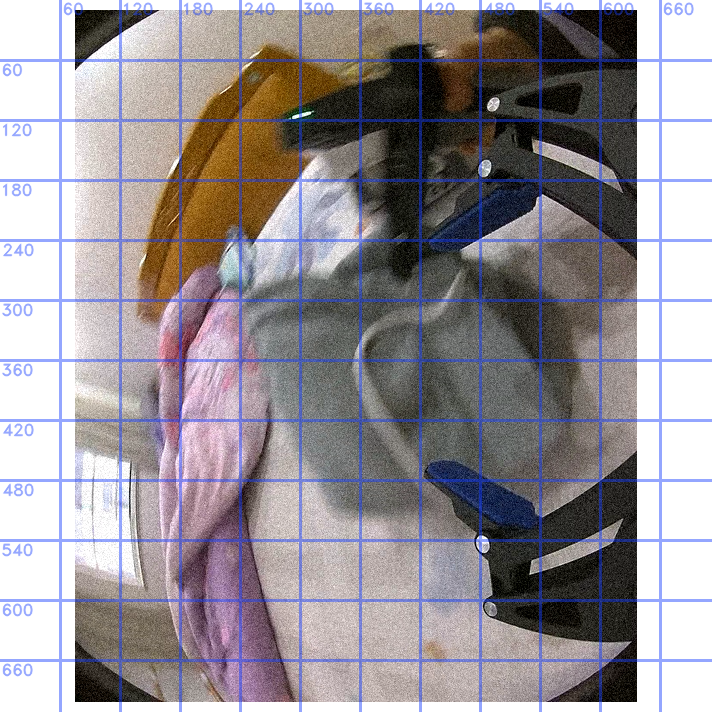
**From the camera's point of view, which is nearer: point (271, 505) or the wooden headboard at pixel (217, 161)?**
It looks like point (271, 505) is nearer.

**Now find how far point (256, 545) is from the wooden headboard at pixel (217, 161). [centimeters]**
approx 139.2 centimeters

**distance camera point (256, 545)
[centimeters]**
I'd say 46.0 centimeters.

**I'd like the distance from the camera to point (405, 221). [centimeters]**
The camera is 16.9 centimeters from point (405, 221).

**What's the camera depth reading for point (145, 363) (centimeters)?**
I'd estimate 182.6 centimeters.

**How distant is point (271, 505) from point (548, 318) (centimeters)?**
About 54.7 centimeters.

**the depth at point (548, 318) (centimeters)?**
Roughly 19.1 centimeters from the viewpoint.

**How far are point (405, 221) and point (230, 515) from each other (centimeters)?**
Approximately 66.8 centimeters.

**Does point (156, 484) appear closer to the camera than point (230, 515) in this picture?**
No

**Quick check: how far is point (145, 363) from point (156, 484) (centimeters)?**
128.1 centimeters or so.

